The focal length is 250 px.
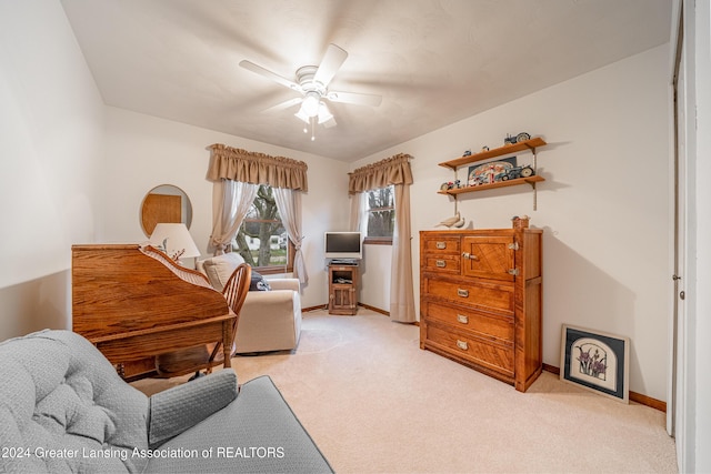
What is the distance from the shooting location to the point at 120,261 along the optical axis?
3.76 ft

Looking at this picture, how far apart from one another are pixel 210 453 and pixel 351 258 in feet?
10.5

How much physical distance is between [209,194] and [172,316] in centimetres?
236

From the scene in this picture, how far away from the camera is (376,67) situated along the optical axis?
2.00 meters

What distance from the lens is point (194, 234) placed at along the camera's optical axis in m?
3.12

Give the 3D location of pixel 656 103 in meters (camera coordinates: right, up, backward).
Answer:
(2.13, 0.95, -1.79)

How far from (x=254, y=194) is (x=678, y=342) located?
13.1 feet

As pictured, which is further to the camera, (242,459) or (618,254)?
(618,254)

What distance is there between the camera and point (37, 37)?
127cm

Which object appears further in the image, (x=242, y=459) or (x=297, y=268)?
(x=297, y=268)

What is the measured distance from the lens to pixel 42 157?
53.9 inches

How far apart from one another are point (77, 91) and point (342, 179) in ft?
10.5

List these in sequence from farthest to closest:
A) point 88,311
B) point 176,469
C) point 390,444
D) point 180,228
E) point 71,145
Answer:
point 180,228, point 71,145, point 390,444, point 88,311, point 176,469

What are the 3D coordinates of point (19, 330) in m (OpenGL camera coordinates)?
(-1.60, -0.44, -1.21)

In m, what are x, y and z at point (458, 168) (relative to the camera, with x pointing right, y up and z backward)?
(1.20, 0.80, -2.95)

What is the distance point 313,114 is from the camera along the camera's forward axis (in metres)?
2.13

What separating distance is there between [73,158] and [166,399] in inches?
74.5

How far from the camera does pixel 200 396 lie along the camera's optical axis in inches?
41.7

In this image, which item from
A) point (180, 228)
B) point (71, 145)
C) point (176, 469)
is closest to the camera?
point (176, 469)

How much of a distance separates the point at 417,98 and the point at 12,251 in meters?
2.88

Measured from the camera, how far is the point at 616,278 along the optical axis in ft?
6.41

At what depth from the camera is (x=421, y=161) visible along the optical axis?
11.0ft
